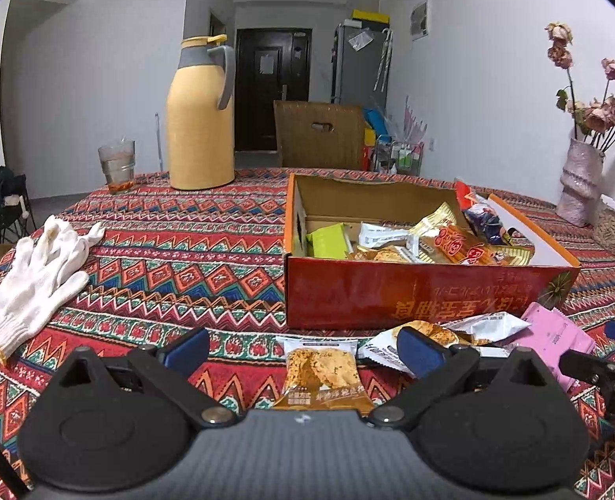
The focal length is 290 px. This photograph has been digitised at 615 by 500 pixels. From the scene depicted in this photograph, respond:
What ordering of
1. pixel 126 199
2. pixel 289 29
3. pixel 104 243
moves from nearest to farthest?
1. pixel 104 243
2. pixel 126 199
3. pixel 289 29

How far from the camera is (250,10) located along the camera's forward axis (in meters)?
3.42

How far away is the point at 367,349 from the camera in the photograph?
205mm

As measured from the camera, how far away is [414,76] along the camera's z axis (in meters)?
2.00

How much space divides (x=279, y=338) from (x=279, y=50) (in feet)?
16.18

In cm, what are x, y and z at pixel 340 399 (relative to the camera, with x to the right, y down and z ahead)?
(2.0, 9.0, 16.0)

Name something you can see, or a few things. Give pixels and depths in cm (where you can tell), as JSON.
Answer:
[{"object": "brown cookie packet", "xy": [323, 372], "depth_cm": 17.0}, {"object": "yellow thermos jug", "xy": [201, 116], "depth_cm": 48.0}, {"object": "open red cardboard box", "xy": [427, 293], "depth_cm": 22.0}, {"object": "glass", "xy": [117, 163]}, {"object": "wooden chair", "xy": [319, 140], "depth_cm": 115.6}]

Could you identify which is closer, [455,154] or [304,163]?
[304,163]

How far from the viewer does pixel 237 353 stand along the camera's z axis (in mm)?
211

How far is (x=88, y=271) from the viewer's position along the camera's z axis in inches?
11.14

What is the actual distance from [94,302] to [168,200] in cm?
29.2

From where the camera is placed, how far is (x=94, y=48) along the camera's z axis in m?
1.81

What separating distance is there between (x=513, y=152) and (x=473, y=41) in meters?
0.74

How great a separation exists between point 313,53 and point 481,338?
4.92m

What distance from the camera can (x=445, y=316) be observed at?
0.776 feet

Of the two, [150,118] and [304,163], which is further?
[150,118]

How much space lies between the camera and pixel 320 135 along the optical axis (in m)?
1.15

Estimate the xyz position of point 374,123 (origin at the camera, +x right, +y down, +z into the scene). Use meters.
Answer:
(0.621, -1.177, 2.516)
